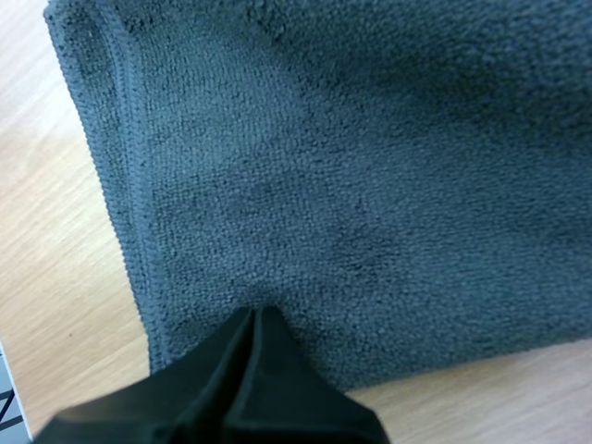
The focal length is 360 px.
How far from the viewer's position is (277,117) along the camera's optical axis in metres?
0.112

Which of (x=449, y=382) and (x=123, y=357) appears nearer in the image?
(x=449, y=382)

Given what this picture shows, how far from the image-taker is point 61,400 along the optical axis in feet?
0.457

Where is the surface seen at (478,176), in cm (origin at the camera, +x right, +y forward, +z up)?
(5.0, 10.0, 1.4)

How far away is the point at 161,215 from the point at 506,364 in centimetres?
11.6

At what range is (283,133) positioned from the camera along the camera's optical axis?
11.2 centimetres

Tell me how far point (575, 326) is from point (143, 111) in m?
0.144

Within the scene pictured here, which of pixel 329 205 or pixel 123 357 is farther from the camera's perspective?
pixel 123 357

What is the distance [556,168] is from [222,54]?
10.5 centimetres

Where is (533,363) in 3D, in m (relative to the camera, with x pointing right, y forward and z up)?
(0.068, 0.102, -0.040)

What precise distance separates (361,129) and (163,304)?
8.5 centimetres

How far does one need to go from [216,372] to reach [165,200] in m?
0.068

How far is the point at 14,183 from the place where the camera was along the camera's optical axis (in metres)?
0.151

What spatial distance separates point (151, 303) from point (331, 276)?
6.2cm

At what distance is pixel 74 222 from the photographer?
14.2 cm

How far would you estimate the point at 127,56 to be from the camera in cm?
12.7

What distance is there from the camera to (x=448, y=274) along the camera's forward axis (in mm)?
99

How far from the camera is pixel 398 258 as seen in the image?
103 mm

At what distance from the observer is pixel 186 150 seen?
0.119 m

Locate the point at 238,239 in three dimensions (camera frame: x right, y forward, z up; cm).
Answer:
(-1.9, 11.4, -0.4)

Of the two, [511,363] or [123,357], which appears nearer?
[511,363]
